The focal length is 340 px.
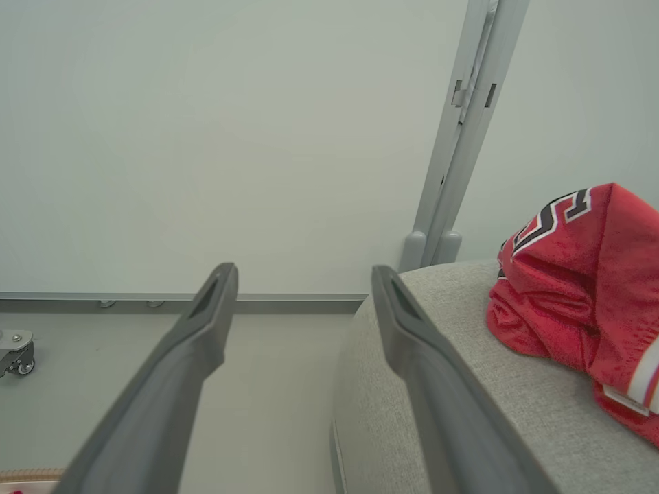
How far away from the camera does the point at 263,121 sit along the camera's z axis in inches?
20.55

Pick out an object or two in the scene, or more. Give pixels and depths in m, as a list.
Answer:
- seat (530,403): 0.246 m
- red garment (600,302): 0.230 m

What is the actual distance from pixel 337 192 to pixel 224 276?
0.520 m

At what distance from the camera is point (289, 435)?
1.795 feet

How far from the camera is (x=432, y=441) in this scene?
0.067 metres

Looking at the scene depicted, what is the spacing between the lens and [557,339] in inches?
10.05

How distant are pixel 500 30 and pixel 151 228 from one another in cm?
65.1

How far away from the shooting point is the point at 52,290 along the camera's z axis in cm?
63.8

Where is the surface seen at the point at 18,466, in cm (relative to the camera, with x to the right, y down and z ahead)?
(-47.3, 33.8, 44.4)

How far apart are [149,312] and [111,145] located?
39.6 centimetres

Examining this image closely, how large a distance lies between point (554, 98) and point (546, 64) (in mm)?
59

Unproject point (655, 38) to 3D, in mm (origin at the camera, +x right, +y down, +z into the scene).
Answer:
(493, -315, 526)

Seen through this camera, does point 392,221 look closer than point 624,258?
No

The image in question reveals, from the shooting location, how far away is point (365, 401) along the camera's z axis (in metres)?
0.327

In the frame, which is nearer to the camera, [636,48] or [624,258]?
[624,258]

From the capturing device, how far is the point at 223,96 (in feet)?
1.617

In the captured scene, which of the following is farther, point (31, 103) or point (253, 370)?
point (253, 370)

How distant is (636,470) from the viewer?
0.204m
